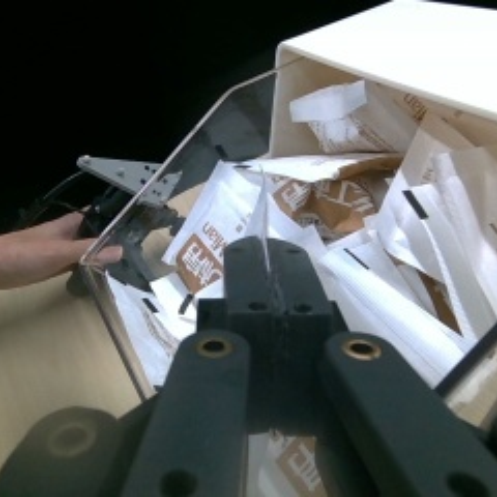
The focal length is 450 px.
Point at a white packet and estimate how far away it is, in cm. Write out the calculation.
Pixel: (351, 112)
Edges: (293, 119), (407, 114)
Size in pixels = √((407 − 293)² + (119 − 114)²) = 114 px
Physical size ≈ 4.6 cm
Depth = focal length × physical size ÷ size in pixels = 450 × 4.6 ÷ 114 = 18.2 cm
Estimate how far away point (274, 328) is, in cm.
8.0
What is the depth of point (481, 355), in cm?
8.3
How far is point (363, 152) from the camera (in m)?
0.176
